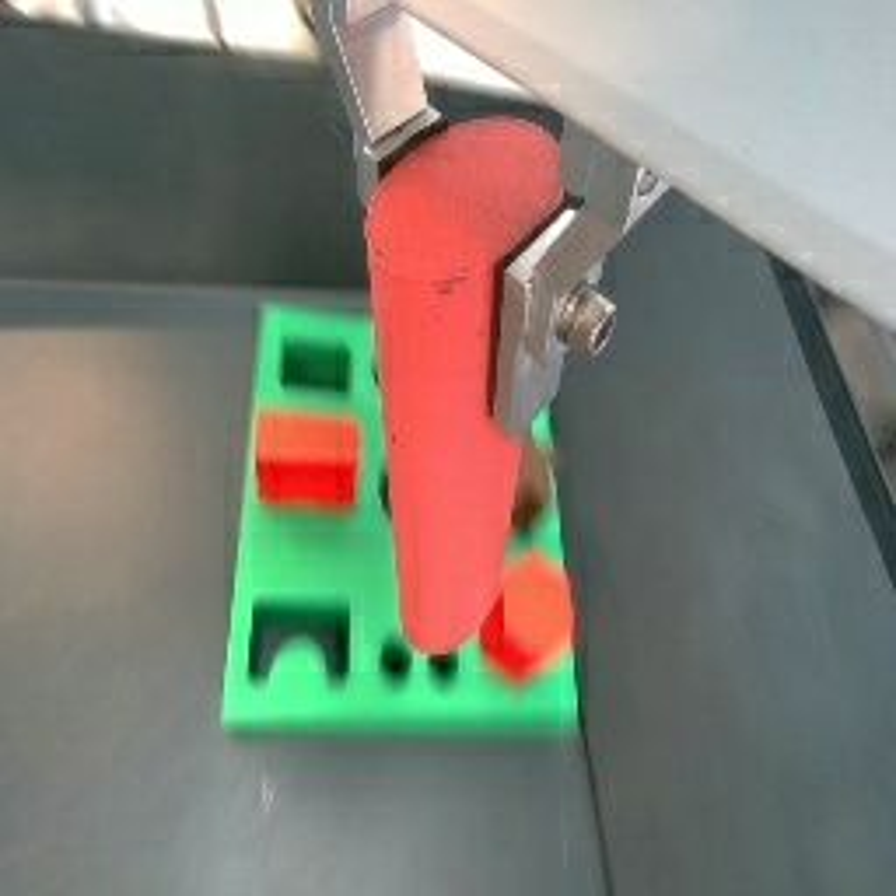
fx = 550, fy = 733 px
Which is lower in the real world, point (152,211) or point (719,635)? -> point (152,211)
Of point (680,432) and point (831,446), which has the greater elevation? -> point (831,446)
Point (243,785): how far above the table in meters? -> approximately 0.000 m
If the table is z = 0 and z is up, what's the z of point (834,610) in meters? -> approximately 0.139 m
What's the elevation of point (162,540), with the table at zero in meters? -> approximately 0.000 m
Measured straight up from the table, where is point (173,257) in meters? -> approximately 0.021 m
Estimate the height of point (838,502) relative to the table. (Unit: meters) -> approximately 0.154 m
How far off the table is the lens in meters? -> approximately 0.408 m
